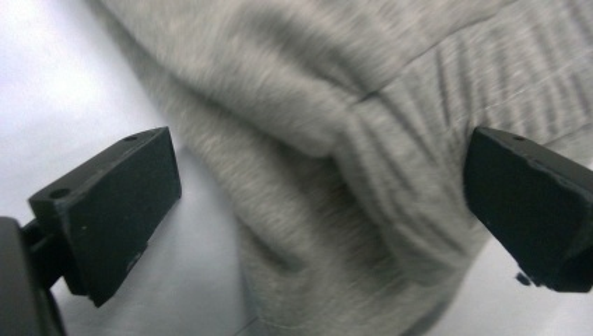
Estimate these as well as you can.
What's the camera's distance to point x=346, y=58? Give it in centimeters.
approx. 7.4 cm
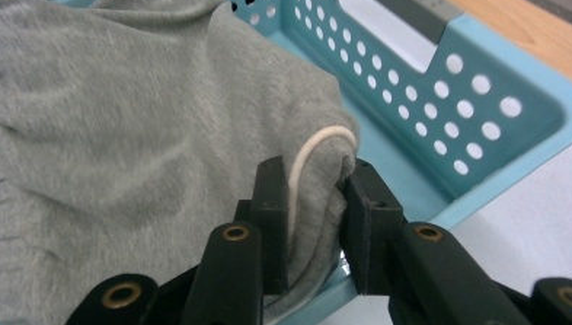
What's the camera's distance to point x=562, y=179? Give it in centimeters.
approx. 18.2 cm
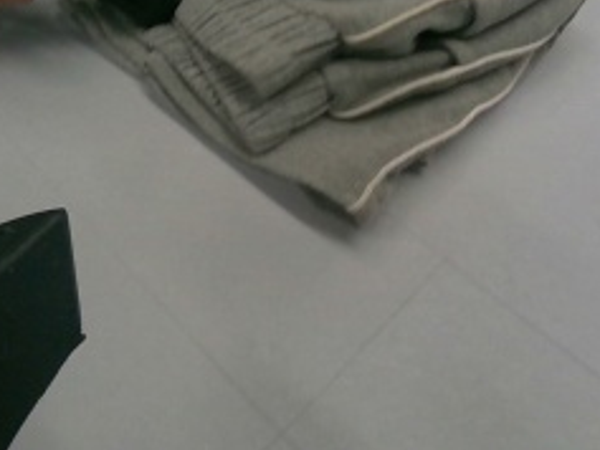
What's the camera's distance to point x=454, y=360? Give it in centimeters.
approx. 20.4 cm
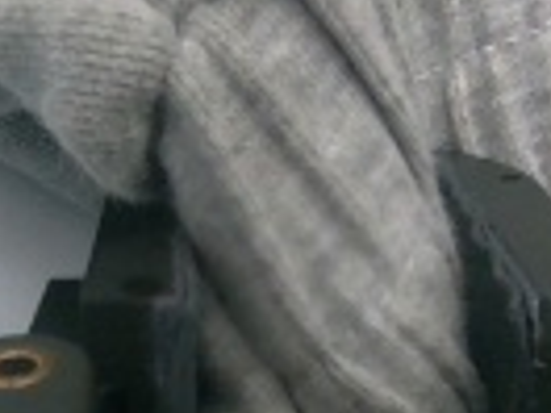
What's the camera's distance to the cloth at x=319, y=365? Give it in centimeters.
approx. 7.3 cm
